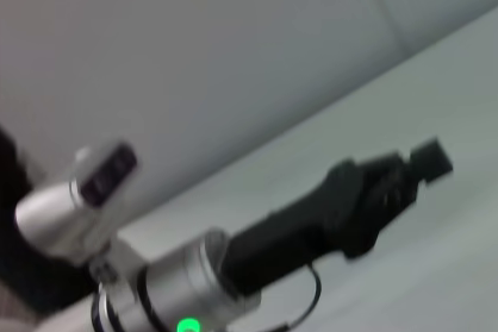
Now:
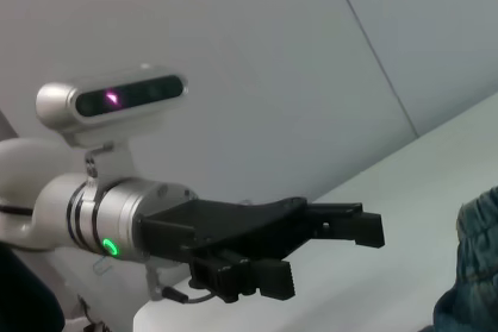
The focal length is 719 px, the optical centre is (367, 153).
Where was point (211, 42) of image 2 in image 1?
out of view
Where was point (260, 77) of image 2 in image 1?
[216, 0]
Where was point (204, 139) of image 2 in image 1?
[155, 71]
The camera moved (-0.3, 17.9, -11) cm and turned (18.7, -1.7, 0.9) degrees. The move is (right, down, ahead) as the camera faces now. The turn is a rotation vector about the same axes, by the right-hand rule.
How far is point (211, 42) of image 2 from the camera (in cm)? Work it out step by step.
Match in image 1: out of view, so can't triangulate
Depth by eye ≈ 82.6 cm
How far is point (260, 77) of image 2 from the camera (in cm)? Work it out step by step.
Match in image 1: (216, 0)
Lens distortion: small
With the camera's turn undone = (216, 0) rotated by (-18.7, 1.7, -0.9) degrees = (240, 240)
Shift in y = 240 − 77 = 163 px
Pixels from centre = 240 − 153 = 87 px
Depth = (focal length × move down − pixels from centre × move ahead) ÷ shift = (719 × 17.9 − 87 × (-11)) ÷ 163 = (12870.1 − (-957)) ÷ 163 = 13827.1 ÷ 163 = 84.8 cm
